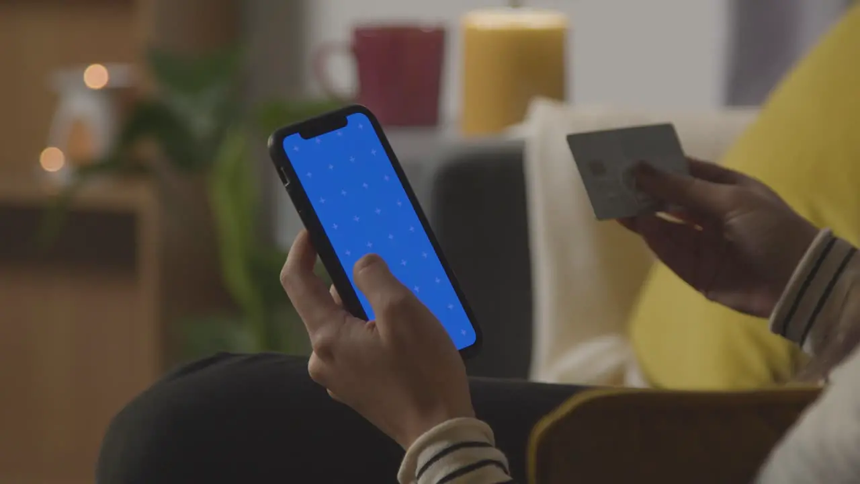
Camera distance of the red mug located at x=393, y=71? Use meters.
Depth: 1.411 m.

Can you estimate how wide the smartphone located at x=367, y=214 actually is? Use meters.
My estimate is 0.061 m.

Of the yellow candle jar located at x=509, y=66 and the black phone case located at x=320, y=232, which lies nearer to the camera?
It looks like the black phone case is nearer.

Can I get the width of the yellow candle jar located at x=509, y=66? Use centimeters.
That'd be about 10.0 cm.

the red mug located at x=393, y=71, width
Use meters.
0.089 m

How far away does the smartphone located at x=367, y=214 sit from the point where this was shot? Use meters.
The camera is 0.847 m from the smartphone located at x=367, y=214.

